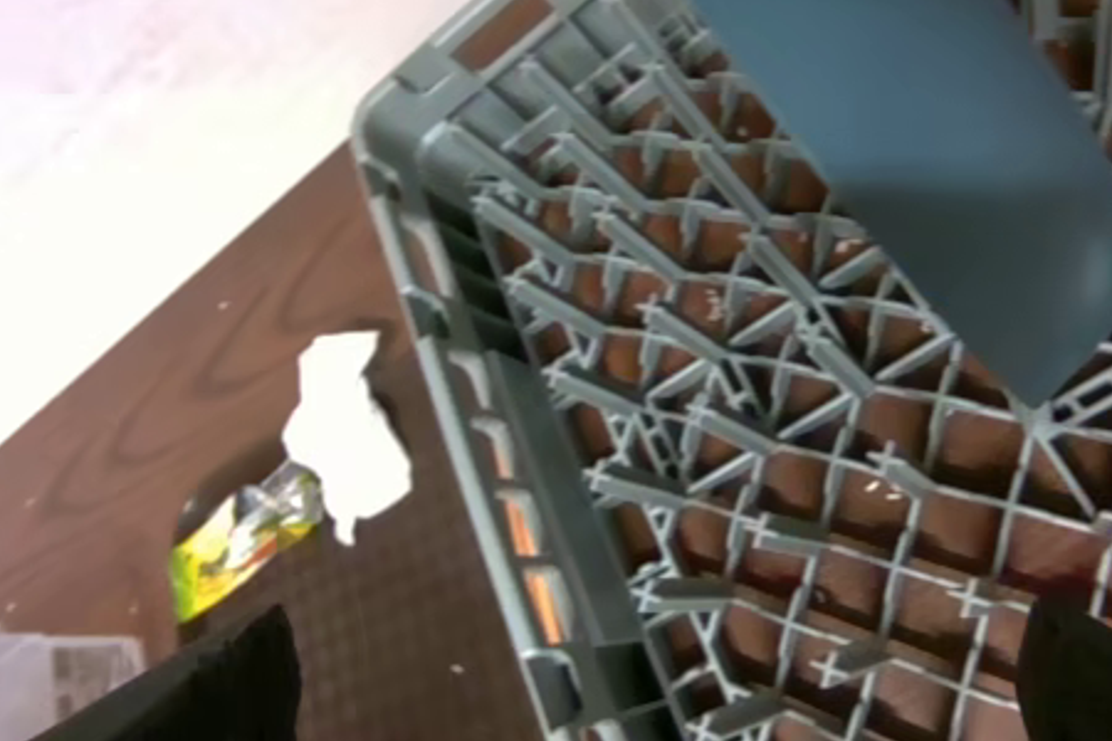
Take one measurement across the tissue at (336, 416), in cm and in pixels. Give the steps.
Physical span ~ 12.0 cm
Endpoints: (316, 337), (363, 516)
Span in the image = sqrt((363 - 316)**2 + (516 - 337)**2) = 185 px
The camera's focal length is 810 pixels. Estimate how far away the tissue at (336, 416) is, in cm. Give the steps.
Distance from the camera = focal length * physical span / span in the image = 810 * 12.0 / 185 = 52.5 cm
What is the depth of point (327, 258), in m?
0.581
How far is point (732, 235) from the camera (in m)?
0.427
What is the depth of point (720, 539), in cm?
39.6
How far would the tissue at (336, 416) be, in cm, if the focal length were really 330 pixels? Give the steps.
Distance from the camera = focal length * physical span / span in the image = 330 * 12.0 / 185 = 21.4 cm
